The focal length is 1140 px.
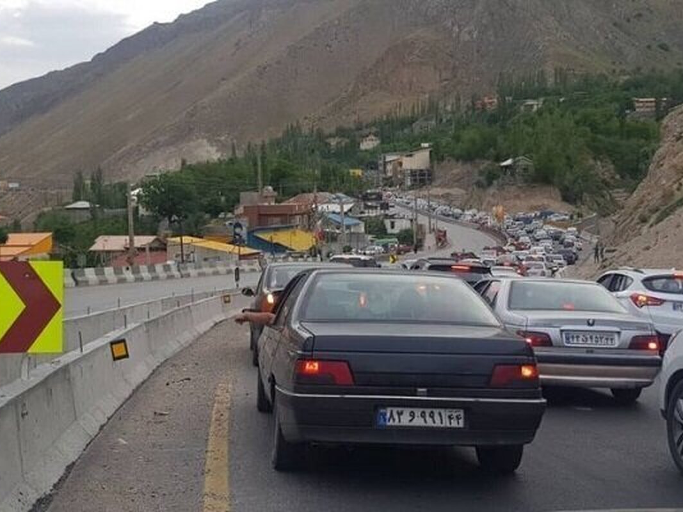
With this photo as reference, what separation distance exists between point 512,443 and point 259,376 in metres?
4.10

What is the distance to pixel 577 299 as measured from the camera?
1283cm

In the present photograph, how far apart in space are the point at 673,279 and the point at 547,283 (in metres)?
5.10

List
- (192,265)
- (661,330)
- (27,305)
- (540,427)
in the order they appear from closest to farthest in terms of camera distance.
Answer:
(27,305) < (540,427) < (661,330) < (192,265)

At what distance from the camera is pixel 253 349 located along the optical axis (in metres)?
17.7

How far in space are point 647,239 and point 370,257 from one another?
20004 millimetres

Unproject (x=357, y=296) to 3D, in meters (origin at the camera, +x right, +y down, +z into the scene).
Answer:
(0.12, 0.30, 8.58)

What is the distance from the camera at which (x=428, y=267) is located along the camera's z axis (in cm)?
2326

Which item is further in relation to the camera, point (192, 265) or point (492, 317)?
point (192, 265)

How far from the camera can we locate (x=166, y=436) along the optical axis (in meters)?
10.1

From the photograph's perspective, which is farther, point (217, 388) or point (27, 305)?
point (217, 388)

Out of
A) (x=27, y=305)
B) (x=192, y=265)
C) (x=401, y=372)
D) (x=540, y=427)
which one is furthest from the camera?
(x=192, y=265)

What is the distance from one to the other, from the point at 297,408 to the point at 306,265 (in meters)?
11.5

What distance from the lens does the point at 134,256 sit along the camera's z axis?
72651 millimetres

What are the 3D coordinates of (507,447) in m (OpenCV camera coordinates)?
(1.18, 1.36, 8.06)

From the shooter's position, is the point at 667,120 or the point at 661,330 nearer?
the point at 661,330

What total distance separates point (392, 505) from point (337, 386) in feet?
2.75

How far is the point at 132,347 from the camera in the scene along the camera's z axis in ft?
47.7

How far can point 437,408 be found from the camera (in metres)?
7.40

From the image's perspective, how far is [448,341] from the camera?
24.9ft

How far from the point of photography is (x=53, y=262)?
8942 mm

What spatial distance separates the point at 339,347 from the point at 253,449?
2060 millimetres

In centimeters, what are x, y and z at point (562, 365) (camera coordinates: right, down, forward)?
(227, 113, 1167)
